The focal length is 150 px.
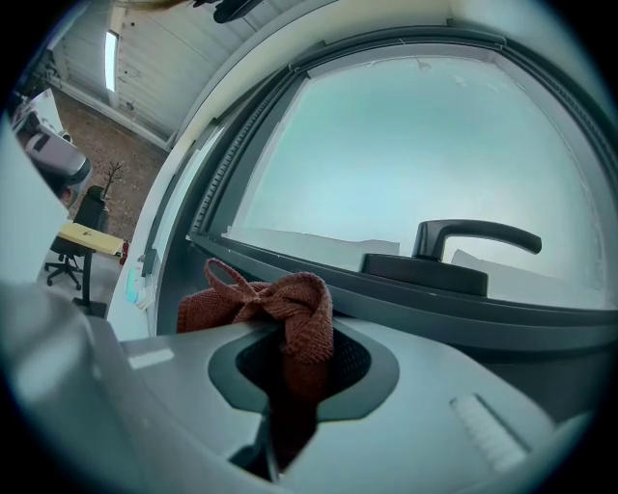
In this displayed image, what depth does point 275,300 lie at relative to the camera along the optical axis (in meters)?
0.08

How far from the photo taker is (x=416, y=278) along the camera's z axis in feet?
0.33

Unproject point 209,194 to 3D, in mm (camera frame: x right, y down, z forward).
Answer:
(-228, -108, 291)

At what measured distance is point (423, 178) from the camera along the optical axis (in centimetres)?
15.2

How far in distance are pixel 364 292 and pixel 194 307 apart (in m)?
0.12

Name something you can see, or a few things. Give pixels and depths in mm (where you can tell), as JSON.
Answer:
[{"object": "handle", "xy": [473, 229]}, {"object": "frame rail", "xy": [405, 293], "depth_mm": 86}, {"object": "cloth", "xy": [280, 306], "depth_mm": 80}]

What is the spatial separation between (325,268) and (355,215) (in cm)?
9.9

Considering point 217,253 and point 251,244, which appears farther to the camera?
point 251,244

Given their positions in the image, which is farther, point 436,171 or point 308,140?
point 308,140

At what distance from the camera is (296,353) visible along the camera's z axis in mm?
66

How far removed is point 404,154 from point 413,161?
0.063ft

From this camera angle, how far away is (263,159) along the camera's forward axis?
0.37m

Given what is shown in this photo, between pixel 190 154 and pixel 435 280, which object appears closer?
pixel 435 280

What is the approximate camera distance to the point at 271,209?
279 millimetres

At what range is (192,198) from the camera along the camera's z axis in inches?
11.30

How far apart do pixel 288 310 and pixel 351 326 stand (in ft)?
0.12

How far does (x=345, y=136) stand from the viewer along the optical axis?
24.0 centimetres

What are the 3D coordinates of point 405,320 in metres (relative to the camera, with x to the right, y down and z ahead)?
(0.057, 0.047, 0.071)
